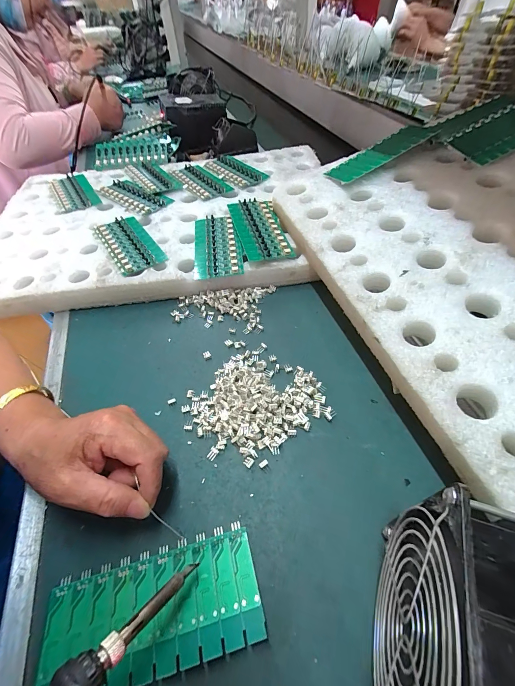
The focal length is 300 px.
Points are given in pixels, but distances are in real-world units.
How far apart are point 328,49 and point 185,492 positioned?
1.539m

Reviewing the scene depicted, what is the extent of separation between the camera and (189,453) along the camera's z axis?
0.902ft

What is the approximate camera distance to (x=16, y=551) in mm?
231

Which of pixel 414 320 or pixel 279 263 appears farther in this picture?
pixel 279 263

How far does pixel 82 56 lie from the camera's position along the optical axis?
1.389 m

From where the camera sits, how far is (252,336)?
359mm

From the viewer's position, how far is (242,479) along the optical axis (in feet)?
0.849

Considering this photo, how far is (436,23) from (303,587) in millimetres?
2345

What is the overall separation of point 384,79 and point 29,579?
143.1 centimetres

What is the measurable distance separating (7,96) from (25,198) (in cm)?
27.9

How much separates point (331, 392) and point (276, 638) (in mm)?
190

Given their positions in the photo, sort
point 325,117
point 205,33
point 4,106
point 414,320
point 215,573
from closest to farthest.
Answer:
point 215,573 → point 414,320 → point 4,106 → point 325,117 → point 205,33

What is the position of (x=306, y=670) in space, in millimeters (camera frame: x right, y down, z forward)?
(30, 203, 187)

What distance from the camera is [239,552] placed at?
8.66 inches

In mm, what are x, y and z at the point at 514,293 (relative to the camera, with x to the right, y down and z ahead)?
(223, -43, 262)

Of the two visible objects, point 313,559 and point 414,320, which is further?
point 414,320

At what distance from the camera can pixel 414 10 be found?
134.3 cm

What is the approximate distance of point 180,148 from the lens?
2.262 feet

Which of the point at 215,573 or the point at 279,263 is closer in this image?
the point at 215,573

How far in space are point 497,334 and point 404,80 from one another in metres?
1.109

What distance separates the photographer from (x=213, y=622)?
0.194m

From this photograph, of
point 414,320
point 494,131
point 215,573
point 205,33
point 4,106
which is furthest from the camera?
point 205,33

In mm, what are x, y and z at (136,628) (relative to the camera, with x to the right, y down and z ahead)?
(-67, 157, 167)
